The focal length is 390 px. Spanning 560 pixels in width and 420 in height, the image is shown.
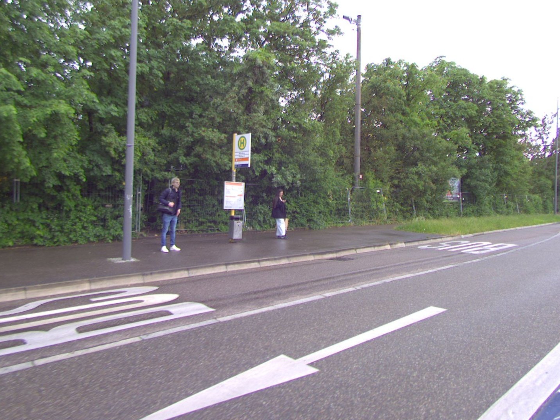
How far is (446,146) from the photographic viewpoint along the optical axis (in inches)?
1035

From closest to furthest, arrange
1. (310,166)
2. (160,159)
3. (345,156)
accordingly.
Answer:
(160,159), (310,166), (345,156)

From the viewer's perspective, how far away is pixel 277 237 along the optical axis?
1394 centimetres

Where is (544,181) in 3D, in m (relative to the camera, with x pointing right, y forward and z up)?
(29.87, 45.82, 3.15)

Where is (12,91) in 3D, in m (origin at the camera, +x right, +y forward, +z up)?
(-6.55, 9.10, 2.77)

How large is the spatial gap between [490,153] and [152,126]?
28551 millimetres

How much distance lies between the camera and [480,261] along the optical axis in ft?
35.1

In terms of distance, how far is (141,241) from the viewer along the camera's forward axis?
11.7 metres

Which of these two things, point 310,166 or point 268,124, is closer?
point 268,124

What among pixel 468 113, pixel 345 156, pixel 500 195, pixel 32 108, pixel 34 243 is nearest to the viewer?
pixel 32 108

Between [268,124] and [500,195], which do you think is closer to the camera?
[268,124]

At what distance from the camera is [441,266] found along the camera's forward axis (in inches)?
381

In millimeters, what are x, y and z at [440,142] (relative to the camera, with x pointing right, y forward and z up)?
(10709, 26610, 4321)

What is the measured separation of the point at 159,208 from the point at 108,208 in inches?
124

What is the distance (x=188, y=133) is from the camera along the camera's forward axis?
13.8 metres

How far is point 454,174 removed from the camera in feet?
87.5

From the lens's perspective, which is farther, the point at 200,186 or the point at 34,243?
the point at 200,186

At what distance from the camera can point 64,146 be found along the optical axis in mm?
9392

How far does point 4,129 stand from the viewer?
802cm

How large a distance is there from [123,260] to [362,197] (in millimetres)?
16544

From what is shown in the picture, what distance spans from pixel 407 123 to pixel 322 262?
20.6 meters

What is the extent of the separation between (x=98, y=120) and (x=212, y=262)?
7610mm

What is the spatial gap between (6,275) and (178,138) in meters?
8.05
